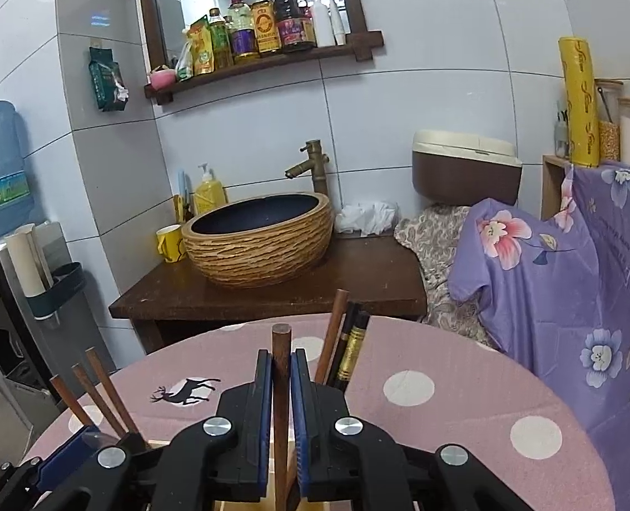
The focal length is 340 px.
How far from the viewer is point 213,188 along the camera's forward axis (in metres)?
1.042

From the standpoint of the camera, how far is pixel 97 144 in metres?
0.765

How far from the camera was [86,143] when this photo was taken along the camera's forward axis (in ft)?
2.379

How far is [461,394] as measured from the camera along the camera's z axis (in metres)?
0.391

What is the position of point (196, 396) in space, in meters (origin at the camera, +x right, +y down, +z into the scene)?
(-0.173, 0.209, 0.454)

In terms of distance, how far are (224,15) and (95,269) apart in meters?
0.853

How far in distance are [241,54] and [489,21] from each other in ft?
2.490

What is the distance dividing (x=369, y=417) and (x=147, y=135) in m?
1.055

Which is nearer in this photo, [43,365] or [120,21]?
[43,365]

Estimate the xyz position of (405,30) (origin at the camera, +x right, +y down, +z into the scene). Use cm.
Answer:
(28.2, -66.0, 82.5)

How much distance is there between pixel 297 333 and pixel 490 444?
14.46 inches

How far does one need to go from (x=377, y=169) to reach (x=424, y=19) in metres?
0.507

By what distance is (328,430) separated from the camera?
3.11 inches

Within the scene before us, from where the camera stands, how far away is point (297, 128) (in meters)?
0.993

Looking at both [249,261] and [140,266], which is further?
[140,266]

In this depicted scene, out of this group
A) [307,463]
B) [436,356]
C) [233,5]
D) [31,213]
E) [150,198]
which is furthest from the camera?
[150,198]

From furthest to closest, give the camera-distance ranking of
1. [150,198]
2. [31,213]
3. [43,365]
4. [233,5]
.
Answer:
1. [150,198]
2. [233,5]
3. [31,213]
4. [43,365]

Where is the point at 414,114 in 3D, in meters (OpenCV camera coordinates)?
(0.301, -0.417, 0.927)

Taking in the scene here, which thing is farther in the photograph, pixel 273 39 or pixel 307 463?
pixel 273 39

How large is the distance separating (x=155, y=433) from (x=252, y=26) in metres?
1.003

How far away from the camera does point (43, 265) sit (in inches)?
25.05

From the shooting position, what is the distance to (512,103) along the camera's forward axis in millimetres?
853

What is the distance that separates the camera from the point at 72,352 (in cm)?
78.6
